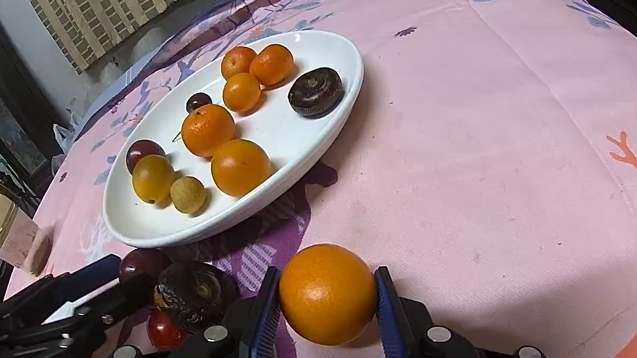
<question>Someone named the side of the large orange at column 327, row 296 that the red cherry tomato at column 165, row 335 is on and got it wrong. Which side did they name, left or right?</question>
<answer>right</answer>
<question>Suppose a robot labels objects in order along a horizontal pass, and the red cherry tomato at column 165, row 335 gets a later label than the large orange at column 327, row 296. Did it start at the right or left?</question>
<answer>right</answer>
